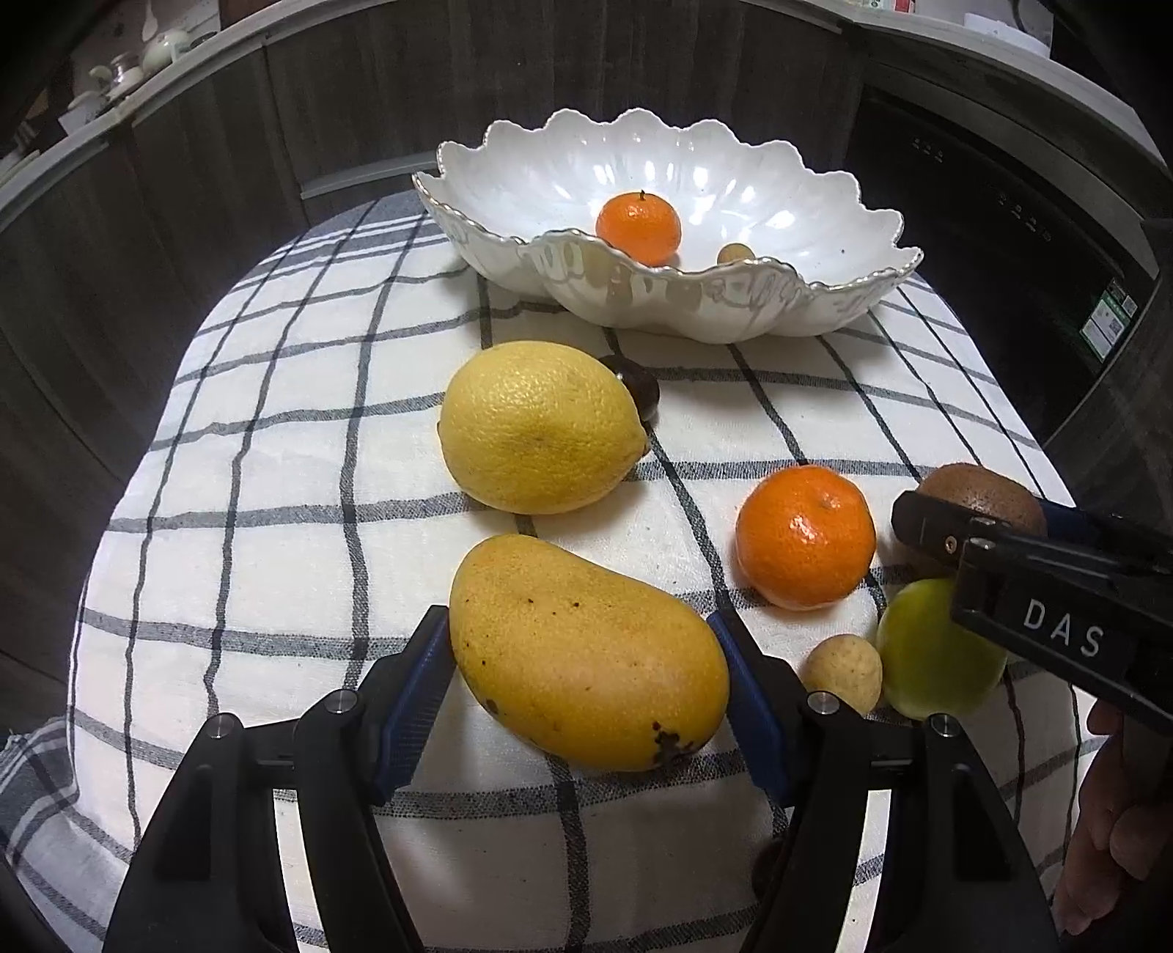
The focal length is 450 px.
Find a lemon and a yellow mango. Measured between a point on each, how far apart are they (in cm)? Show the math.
Lemon: pixel (539, 426), depth: about 11.7 cm
Yellow mango: pixel (587, 653), depth: about 9.0 cm
Offset across the image: about 5.2 cm
Depth offset = 11.7 - 9.0 = 2.7 cm
Distance = sqrt(offset across the image^2 + depth offset^2) = sqrt(5.2^2 + 2.7^2) = 5.9 cm
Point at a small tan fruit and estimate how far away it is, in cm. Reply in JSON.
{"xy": [845, 671], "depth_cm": 10.4}
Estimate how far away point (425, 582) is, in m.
0.140
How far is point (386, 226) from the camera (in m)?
0.286
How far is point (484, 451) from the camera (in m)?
0.119
